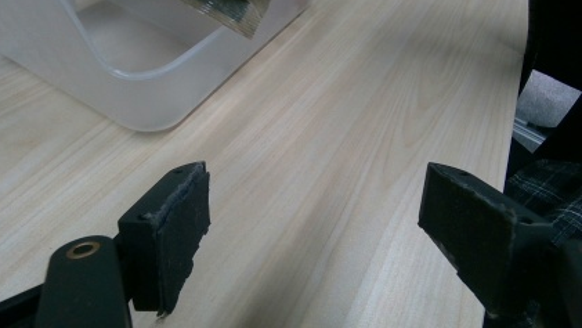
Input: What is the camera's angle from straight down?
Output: 34 deg
